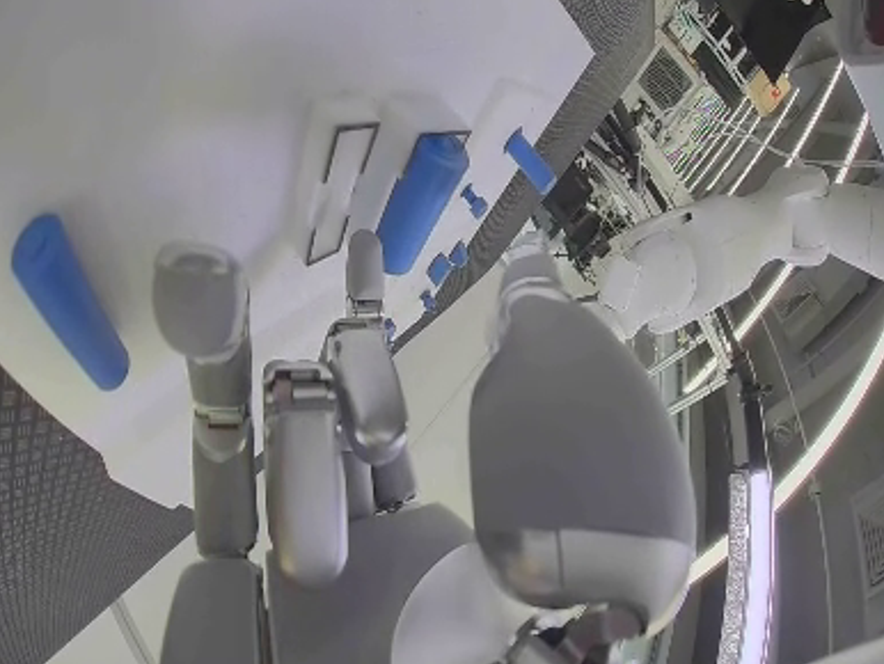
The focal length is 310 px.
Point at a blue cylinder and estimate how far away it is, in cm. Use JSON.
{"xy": [436, 166], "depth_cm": 11.3}
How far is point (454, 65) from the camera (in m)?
0.12
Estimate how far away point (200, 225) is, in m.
0.08
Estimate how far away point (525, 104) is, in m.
0.19
